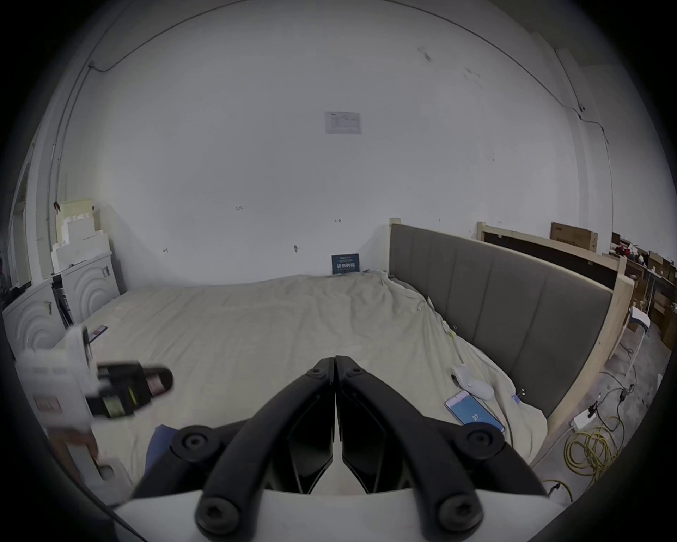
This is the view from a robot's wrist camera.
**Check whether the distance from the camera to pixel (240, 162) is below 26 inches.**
Nope.

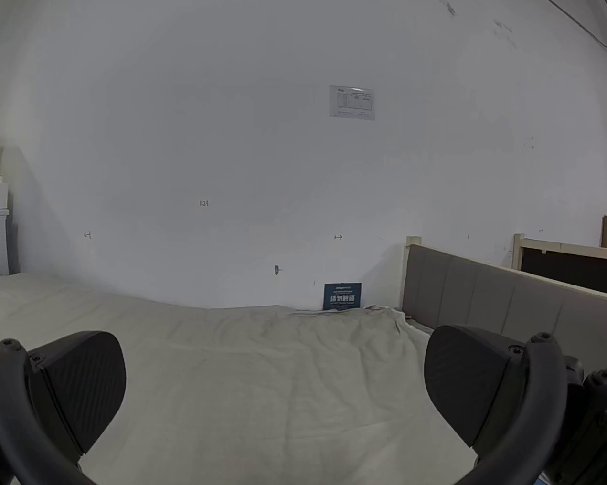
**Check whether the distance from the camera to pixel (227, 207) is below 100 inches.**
Yep.

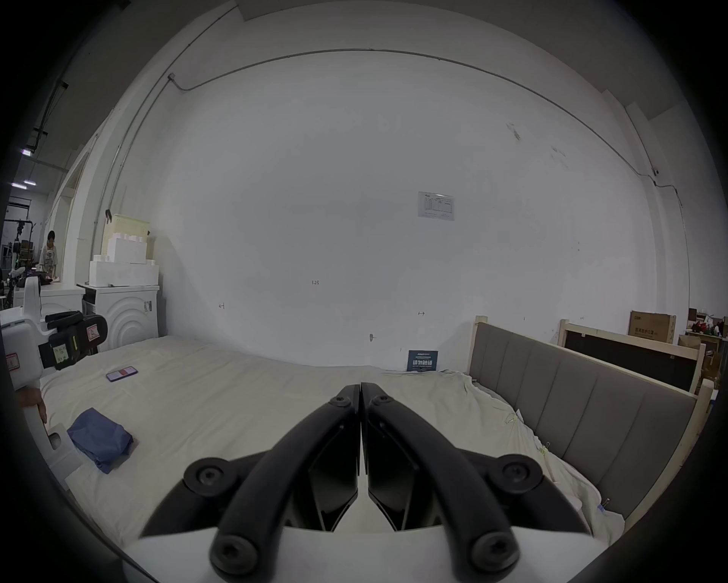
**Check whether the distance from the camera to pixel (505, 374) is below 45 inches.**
Yep.

